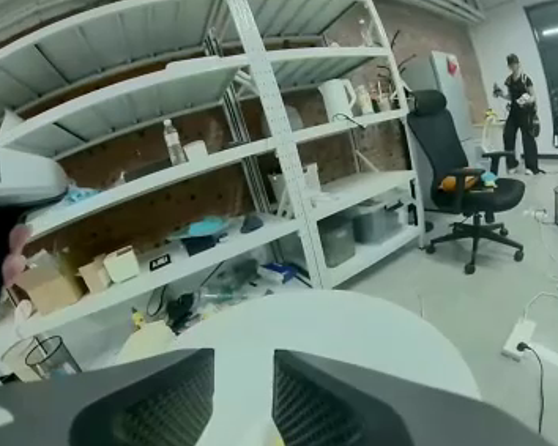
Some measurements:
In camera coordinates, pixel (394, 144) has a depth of 227 cm.
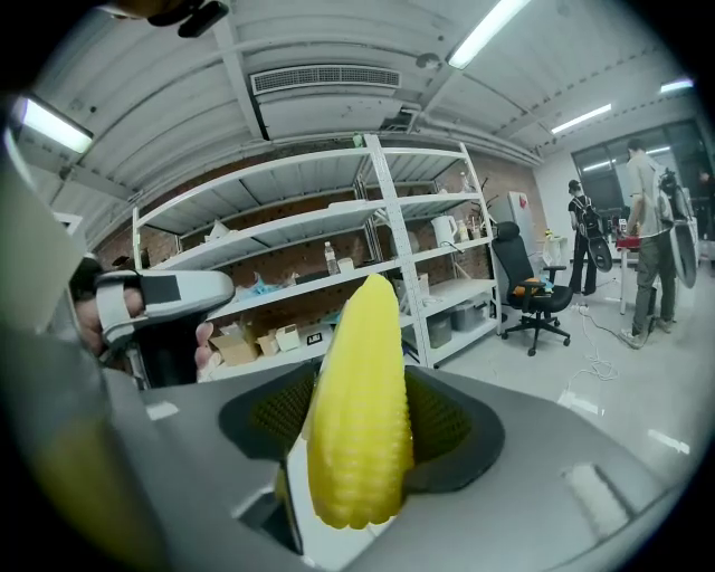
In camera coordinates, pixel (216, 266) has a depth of 136 cm.
